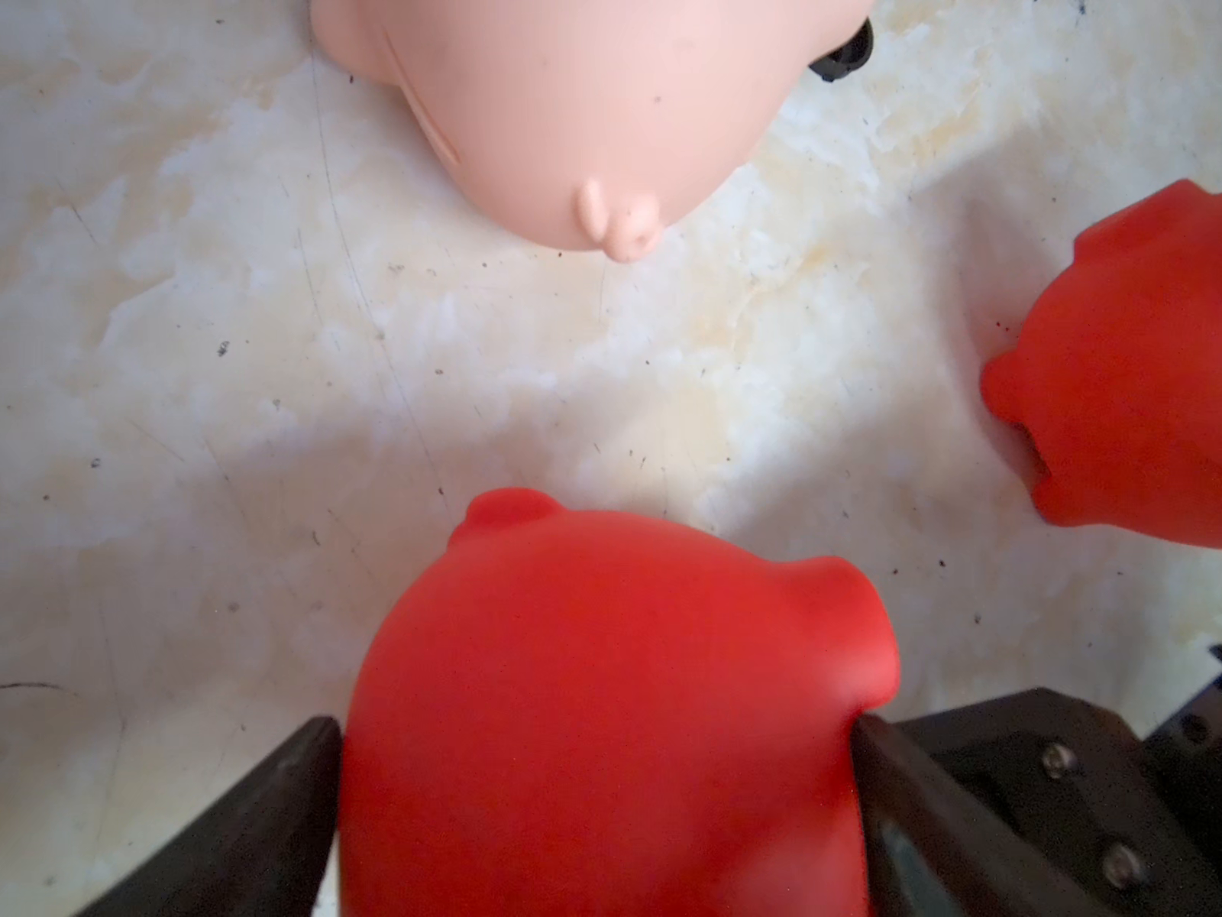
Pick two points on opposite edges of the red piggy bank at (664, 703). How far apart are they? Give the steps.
True size ≈ 9.2 cm
Opposite edges: (351, 703), (881, 703)
Size in pixels = 881 − 351 = 530 px
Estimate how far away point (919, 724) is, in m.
0.132
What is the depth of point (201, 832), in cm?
6.6
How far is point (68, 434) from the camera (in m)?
0.133
